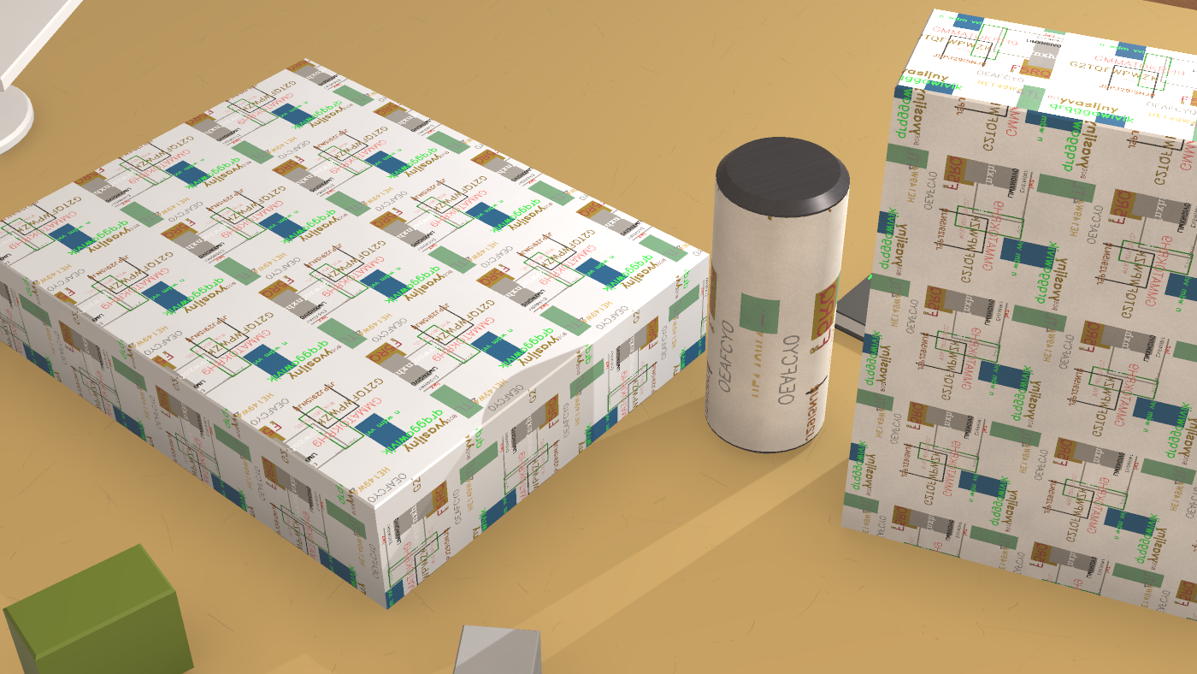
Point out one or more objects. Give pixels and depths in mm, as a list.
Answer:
- can [774,292]: 683 mm

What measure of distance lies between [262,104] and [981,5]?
1.486 ft

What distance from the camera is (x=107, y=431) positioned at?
75.8 centimetres

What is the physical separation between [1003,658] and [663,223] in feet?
1.012

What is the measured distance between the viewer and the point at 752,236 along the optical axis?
67.0 cm

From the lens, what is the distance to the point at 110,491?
2.394ft

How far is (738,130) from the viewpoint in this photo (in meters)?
0.943

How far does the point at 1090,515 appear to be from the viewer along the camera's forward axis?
658 mm

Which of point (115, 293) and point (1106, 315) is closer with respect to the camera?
point (1106, 315)

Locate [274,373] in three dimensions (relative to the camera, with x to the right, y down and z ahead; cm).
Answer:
(-13.2, 1.5, 70.0)

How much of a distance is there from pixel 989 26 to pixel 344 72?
0.482 metres

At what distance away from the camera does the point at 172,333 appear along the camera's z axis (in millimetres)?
720

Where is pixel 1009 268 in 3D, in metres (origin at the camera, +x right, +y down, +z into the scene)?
(0.144, -0.024, 0.603)

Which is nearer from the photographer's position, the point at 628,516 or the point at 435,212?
the point at 628,516

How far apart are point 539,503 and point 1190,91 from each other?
12.15 inches

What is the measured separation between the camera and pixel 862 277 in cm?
84.1

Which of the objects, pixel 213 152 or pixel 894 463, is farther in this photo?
pixel 213 152

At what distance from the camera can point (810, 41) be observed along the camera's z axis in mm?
1016
